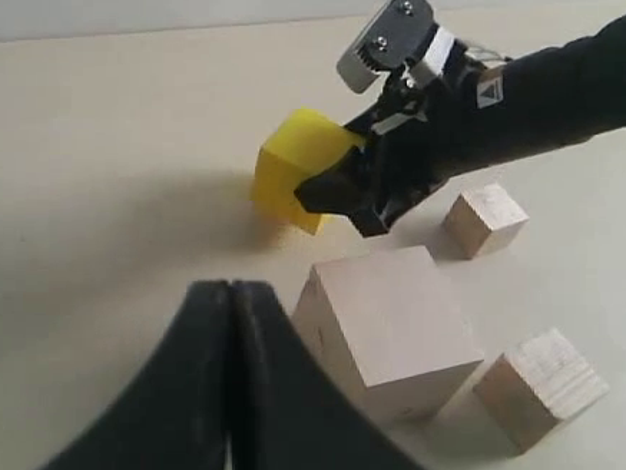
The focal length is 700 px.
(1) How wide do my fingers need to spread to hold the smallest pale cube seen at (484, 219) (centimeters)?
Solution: 5 cm
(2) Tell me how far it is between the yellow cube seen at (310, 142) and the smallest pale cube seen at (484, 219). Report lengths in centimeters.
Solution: 15 cm
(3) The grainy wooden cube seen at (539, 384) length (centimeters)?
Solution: 7 cm
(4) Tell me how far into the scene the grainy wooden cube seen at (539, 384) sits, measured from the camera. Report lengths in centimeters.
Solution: 44 cm
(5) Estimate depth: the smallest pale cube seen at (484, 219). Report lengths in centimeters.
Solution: 54 cm
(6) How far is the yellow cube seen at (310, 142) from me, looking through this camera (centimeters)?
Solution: 52 cm
